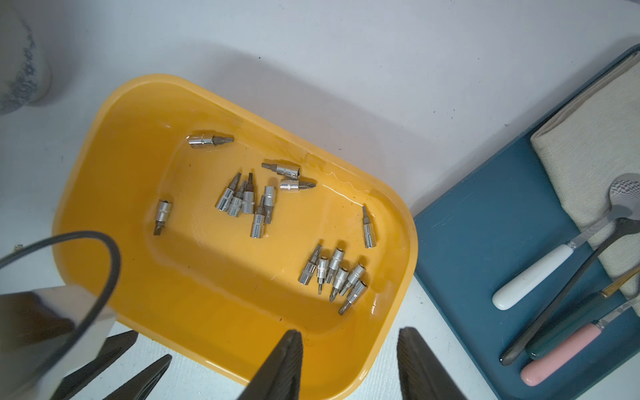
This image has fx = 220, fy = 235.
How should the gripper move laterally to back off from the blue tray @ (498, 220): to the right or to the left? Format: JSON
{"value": "left"}

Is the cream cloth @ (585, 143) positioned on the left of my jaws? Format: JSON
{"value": false}

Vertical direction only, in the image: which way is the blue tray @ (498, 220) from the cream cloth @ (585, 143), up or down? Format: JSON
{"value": "down"}

